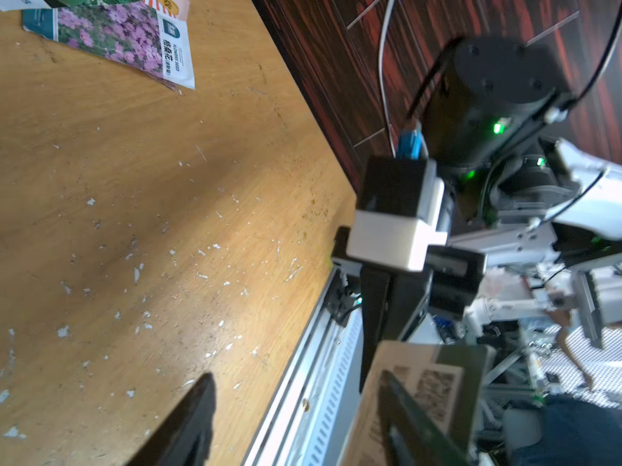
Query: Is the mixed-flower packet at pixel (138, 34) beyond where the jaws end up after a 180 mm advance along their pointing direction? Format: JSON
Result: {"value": true}
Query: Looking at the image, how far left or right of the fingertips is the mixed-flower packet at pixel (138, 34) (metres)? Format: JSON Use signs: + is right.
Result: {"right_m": -0.202}
